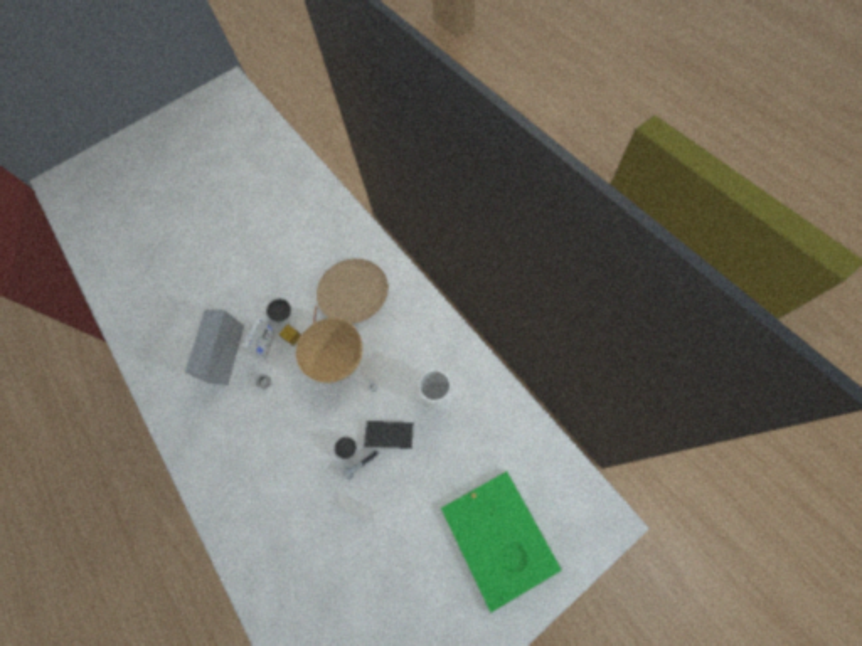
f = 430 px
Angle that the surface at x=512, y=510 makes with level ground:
0°
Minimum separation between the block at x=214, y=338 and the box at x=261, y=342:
0.051 m
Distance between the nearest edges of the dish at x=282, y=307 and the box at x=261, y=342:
0.019 m
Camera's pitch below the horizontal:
67°
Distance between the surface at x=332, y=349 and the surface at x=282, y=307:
0.153 m
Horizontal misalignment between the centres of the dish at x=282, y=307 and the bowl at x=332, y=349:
0.166 m
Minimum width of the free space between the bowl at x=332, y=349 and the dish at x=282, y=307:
0.083 m
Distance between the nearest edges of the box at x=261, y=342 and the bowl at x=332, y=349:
0.081 m
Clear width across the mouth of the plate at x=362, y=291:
0.151 m
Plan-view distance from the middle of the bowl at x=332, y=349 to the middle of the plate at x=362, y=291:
0.148 m
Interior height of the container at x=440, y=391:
0.073 m
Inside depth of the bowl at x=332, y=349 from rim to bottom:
0.056 m
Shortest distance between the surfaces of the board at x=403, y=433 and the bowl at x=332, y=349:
0.087 m
